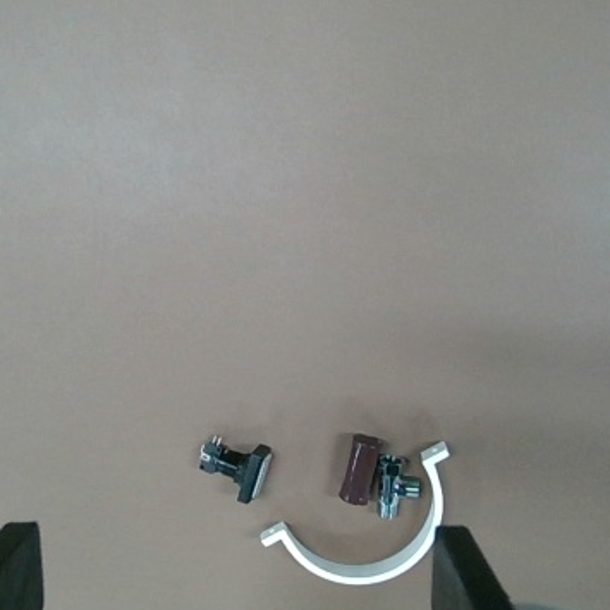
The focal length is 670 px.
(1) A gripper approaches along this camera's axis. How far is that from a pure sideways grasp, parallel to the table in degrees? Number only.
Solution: 83
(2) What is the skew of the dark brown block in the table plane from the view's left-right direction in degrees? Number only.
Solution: 75
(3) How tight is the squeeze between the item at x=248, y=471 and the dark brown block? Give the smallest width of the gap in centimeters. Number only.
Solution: 7.0
